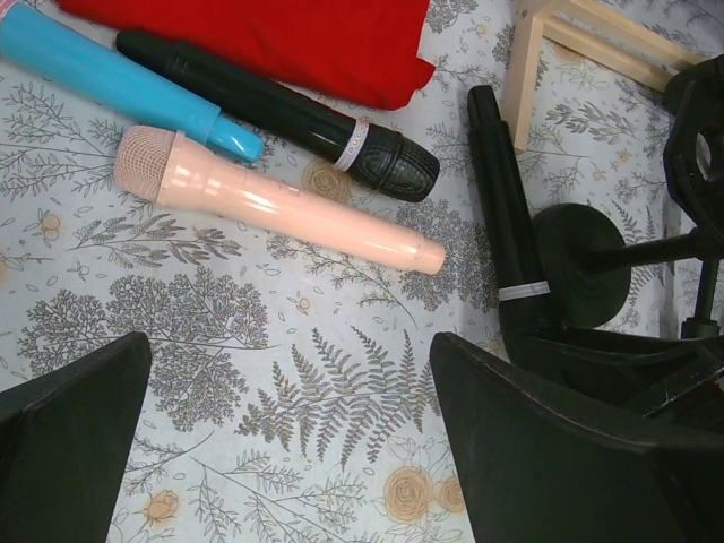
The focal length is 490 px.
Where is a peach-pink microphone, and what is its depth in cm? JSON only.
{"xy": [169, 170], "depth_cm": 28.4}
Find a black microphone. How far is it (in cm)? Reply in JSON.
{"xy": [369, 149], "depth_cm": 33.2}
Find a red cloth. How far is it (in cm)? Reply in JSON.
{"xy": [332, 45], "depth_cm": 34.5}
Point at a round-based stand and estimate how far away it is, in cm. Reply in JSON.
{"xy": [575, 231], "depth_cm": 40.3}
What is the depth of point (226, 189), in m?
0.303
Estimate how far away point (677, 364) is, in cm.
24.7
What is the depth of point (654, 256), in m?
0.343
